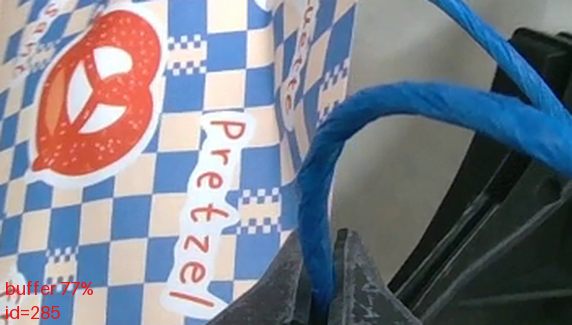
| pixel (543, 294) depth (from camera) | 22.8cm |
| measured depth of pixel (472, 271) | 21.8cm |
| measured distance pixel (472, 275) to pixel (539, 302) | 3.2cm |
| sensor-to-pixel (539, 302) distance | 23.0cm |
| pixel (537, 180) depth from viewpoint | 22.0cm |
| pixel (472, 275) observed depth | 21.8cm |
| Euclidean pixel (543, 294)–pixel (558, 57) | 7.9cm |
